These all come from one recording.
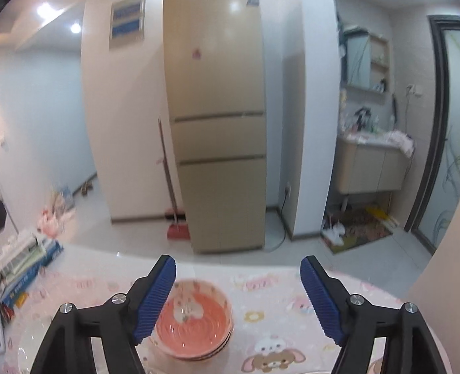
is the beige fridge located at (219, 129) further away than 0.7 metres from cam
yep
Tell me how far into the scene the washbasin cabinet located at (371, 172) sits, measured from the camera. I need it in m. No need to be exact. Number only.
1.3
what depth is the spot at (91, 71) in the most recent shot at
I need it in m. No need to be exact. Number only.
1.2
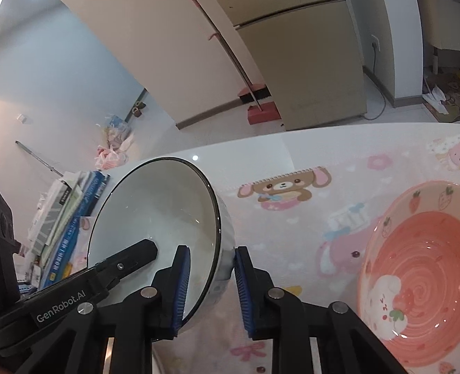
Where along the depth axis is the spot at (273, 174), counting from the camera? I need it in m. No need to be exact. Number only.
0.2
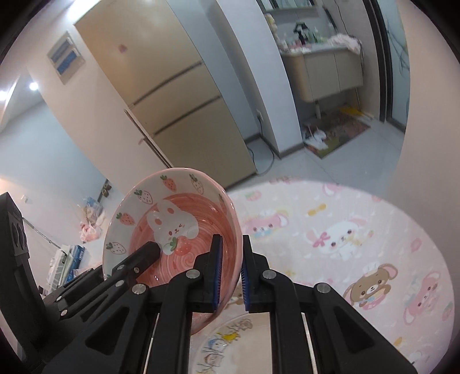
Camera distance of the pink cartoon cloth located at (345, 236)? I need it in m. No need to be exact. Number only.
0.2
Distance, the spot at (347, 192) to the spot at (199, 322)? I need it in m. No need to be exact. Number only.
0.3
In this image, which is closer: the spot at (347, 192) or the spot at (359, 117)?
spot at (347, 192)
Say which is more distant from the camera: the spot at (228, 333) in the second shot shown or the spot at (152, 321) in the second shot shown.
spot at (228, 333) in the second shot shown
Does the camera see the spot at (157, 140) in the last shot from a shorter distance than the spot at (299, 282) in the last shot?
nope
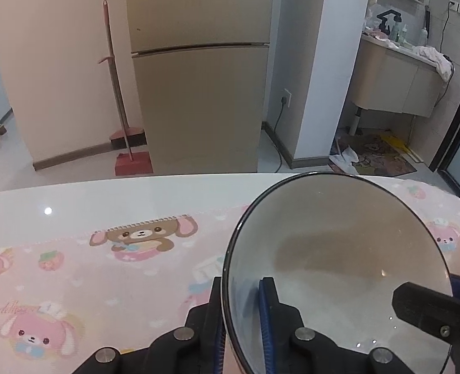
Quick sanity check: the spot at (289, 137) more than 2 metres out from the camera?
nope
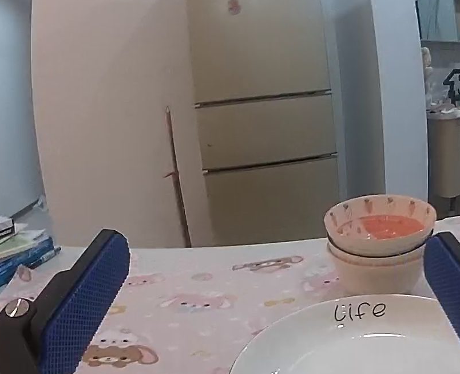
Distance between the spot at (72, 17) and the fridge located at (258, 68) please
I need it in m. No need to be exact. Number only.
1.1
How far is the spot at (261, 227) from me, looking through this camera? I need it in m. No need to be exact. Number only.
1.4
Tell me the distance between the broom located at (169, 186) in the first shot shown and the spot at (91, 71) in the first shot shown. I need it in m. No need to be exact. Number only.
1.3
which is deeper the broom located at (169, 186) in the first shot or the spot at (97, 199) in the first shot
spot at (97, 199) in the first shot
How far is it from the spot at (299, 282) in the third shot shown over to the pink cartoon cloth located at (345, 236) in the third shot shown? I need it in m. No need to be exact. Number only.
0.1
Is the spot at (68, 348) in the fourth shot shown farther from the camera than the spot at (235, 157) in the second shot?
nope
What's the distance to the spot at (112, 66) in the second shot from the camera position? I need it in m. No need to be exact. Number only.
2.5
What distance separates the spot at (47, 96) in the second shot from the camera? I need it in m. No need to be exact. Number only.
1.6
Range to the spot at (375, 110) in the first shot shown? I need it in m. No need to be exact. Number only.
1.5
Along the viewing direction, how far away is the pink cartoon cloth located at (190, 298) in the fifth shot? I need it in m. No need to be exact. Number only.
0.4
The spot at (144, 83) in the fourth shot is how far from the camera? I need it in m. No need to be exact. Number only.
0.9
